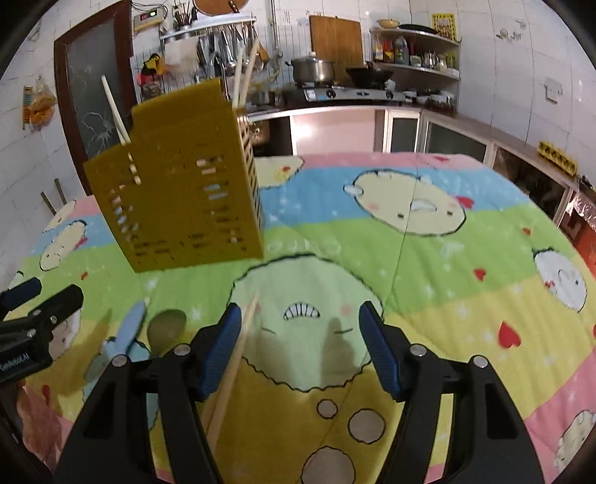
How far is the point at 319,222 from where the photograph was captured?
23.6 centimetres

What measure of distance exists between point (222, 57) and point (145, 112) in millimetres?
1293

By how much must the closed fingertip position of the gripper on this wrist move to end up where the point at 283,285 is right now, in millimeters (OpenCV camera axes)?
(-13, -4, 49)

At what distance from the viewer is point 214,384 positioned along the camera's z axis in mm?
71

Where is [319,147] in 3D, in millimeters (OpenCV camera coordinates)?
(106, -515, 1146)

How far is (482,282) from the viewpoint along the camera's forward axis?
14.9 cm

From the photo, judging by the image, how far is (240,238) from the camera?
0.193m

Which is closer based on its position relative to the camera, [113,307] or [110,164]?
[110,164]

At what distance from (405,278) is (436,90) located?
6.633 ft

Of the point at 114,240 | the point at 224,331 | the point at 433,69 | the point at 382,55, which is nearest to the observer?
the point at 224,331

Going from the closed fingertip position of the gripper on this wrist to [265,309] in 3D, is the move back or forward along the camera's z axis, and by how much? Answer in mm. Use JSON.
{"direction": "forward", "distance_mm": 33}

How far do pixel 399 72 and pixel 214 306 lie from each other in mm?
2151

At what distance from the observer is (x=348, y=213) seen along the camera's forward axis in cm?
24.2

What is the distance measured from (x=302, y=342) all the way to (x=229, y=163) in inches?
5.28

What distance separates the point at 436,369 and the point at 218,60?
1549 millimetres

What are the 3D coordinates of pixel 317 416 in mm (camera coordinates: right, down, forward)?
(11, 98, 104)

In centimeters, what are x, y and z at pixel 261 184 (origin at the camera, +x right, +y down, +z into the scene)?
(-5.3, -8.3, 31.0)

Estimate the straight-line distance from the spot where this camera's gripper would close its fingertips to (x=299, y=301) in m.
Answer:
0.037

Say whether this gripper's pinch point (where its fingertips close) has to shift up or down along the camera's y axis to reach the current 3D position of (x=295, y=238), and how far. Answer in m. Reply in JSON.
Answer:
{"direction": "up", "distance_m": 0.042}

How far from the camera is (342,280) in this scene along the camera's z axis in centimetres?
17.7

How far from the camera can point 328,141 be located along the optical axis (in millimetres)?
1146

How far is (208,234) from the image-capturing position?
186 millimetres

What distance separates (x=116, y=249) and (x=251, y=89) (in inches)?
54.47

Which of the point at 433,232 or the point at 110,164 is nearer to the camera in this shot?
the point at 110,164

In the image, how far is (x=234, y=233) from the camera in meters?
0.189

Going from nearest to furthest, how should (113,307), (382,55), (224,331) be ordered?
(224,331)
(113,307)
(382,55)

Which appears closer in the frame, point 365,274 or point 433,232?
point 365,274
